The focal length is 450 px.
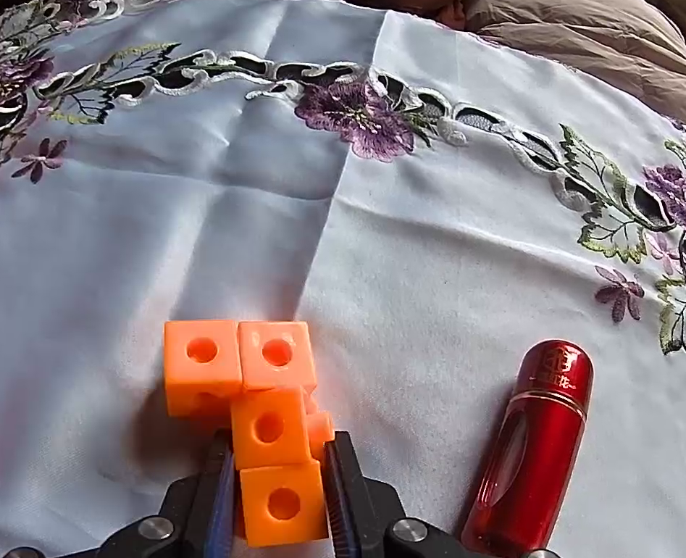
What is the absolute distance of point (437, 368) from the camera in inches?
5.53

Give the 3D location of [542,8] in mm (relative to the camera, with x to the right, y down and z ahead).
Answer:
(237, -311, 404)

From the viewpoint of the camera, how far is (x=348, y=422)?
4.96 inches

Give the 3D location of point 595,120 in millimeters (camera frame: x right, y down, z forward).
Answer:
(170, -108, 250)

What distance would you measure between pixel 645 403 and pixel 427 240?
4.45 inches

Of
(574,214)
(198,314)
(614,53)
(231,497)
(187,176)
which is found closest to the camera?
(231,497)

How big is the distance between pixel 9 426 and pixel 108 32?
0.271 metres

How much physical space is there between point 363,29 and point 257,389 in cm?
24.9

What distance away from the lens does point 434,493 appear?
11.8 cm

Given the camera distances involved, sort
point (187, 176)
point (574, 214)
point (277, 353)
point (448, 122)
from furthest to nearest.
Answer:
point (448, 122), point (574, 214), point (187, 176), point (277, 353)

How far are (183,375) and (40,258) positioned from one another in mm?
90

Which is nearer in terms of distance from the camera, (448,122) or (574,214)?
(574,214)

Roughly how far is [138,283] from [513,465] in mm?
131

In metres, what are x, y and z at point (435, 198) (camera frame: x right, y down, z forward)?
(0.039, -0.034, 0.182)

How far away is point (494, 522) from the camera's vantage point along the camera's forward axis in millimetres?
100

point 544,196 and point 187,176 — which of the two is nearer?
point 187,176

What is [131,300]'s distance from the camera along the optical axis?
137 mm

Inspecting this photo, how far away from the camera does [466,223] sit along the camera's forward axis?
0.583 feet

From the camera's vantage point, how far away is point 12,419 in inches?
4.20

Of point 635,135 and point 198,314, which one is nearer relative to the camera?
point 198,314

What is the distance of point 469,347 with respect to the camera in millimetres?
147

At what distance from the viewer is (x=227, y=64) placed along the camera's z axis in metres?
0.221

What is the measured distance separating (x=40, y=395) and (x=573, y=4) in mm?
586
